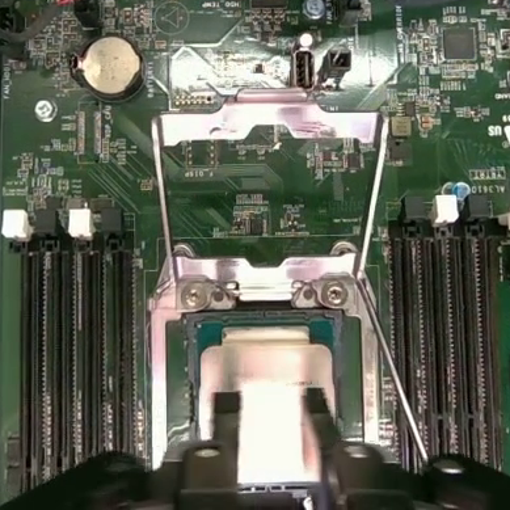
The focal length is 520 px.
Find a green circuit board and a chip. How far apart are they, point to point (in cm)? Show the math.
Green circuit board: pixel (493, 126), depth ≈ 18.2 cm
Chip: pixel (458, 38), depth ≈ 18.5 cm
Offset across the image ≈ 3.4 cm
Depth offset = 18.5 - 18.2 = 0.3 cm
Distance = √(offset across the image² + depth offset²) = √(3.4² + 0.3²) = 3.4 cm
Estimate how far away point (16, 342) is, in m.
0.172
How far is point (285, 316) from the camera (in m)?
0.171
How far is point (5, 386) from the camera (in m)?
0.171
